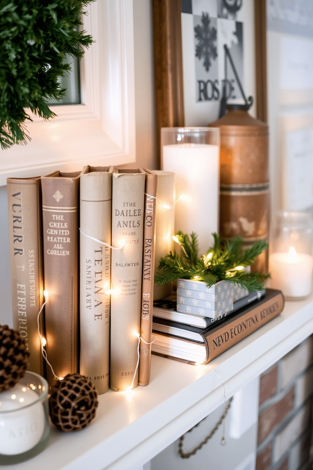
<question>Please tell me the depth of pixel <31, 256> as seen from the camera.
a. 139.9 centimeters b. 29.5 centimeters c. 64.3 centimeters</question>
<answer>c. 64.3 centimeters</answer>
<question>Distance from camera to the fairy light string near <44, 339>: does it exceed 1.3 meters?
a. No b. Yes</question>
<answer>a. No</answer>
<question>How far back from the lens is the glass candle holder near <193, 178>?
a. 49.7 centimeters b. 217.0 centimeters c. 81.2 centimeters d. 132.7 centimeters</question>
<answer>c. 81.2 centimeters</answer>
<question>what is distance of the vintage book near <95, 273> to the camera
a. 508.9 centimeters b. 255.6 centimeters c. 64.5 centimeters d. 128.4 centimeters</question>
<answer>c. 64.5 centimeters</answer>
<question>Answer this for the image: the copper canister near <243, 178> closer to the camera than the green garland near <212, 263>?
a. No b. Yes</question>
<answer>a. No</answer>
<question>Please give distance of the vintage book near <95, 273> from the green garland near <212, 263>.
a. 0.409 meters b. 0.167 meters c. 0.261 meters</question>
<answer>b. 0.167 meters</answer>
